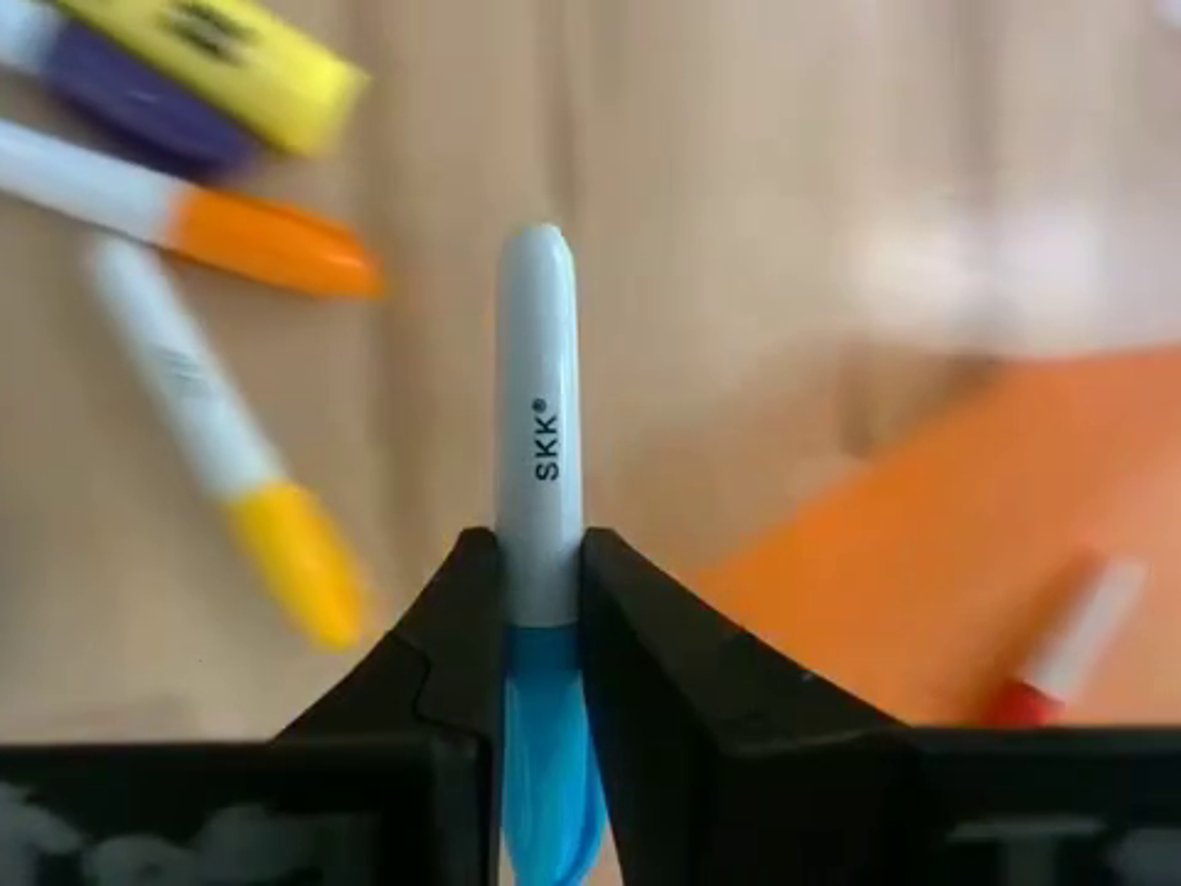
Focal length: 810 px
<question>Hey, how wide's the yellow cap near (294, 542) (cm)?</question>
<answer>~1.6 centimeters</answer>
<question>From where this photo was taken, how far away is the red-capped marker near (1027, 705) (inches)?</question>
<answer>~9.2 inches</answer>
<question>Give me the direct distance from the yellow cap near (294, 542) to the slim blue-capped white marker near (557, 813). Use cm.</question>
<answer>~7.9 centimeters</answer>
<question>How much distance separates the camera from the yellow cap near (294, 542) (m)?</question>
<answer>~0.158 meters</answer>
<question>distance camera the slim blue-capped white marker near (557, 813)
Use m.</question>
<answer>~0.098 meters</answer>
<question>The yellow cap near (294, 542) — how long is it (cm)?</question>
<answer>~3.7 centimeters</answer>
